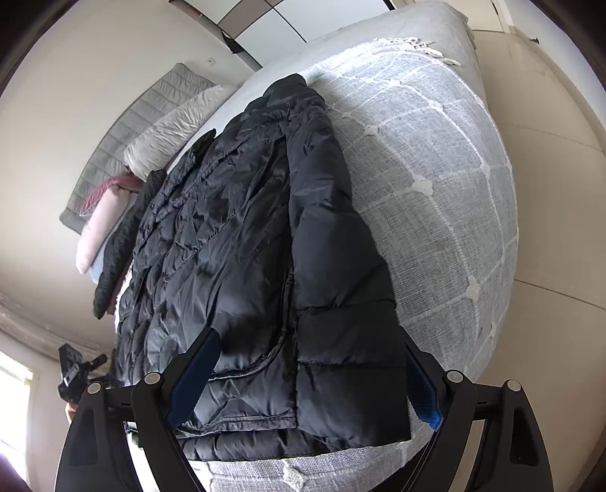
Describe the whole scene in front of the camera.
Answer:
A black quilted jacket is spread out on a bed covered with a light grey patterned throw. Pillows rest against a grey padded headboard, and a pale tiled floor runs along the right side. Black gripper jaws with blue pads reach in from the bottom, and a bright window is at the lower left.
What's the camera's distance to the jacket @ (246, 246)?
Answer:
Approx. 13.0 centimeters
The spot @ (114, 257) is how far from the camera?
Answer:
Approx. 68.7 centimeters
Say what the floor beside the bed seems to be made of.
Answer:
It seems to be made of smooth, glossy beige tiles.
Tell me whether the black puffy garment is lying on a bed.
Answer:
Yes, it is.
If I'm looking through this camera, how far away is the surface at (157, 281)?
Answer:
Approx. 31.2 centimeters
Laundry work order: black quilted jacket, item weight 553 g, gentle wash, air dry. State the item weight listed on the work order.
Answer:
553 g
